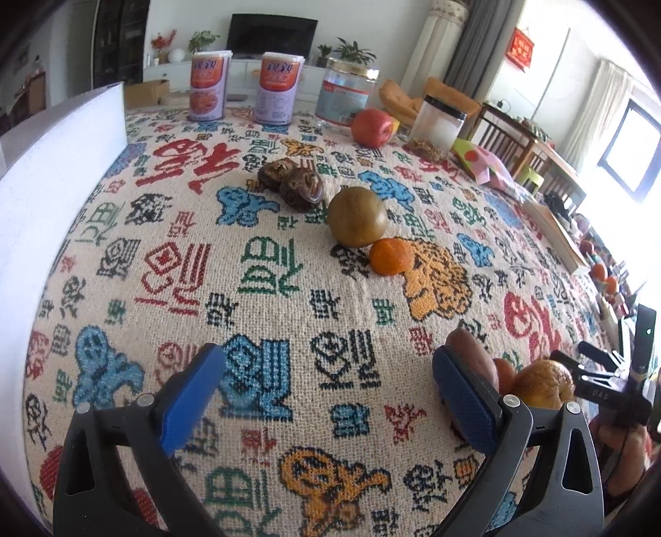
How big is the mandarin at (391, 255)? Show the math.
Physical span: about 3.0 cm
Endpoints: (391, 238), (391, 276)
Span in the image = 276 - 238 = 38 px
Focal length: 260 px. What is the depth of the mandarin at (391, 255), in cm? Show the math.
Distance from the camera = focal length * physical span / span in the image = 260 * 3.0 / 38 = 20.5 cm
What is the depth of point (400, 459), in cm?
11.4
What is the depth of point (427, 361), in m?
0.159
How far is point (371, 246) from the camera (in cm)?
21.6
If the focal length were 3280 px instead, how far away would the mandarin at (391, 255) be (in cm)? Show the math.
Distance from the camera = focal length * physical span / span in the image = 3280 * 3.0 / 38 = 258.9 cm
